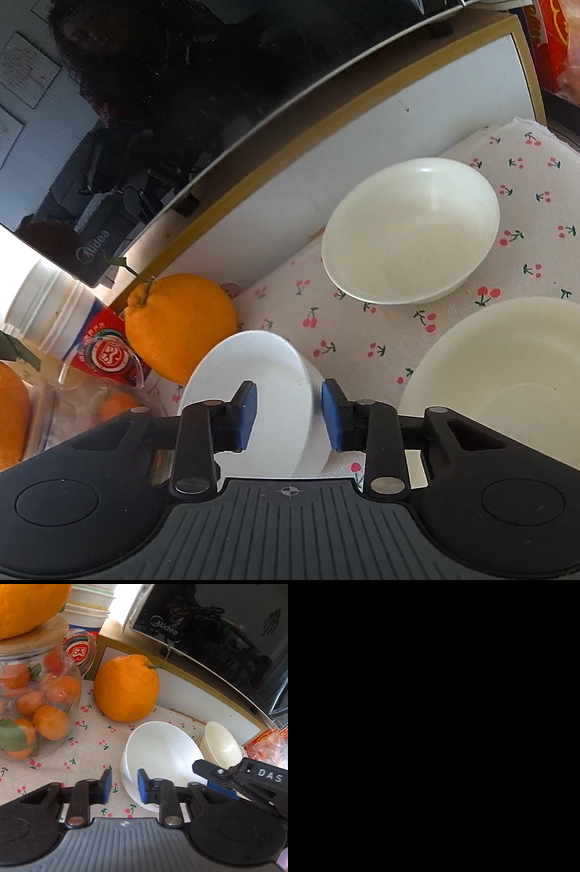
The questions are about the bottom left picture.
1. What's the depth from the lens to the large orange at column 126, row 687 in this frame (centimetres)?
19.2 cm
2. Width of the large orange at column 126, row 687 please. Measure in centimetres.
9.2 cm
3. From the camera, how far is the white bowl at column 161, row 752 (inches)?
8.2 in
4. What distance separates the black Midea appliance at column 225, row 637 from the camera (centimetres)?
16.8 cm
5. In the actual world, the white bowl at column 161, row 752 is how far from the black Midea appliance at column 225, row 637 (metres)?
0.188 m
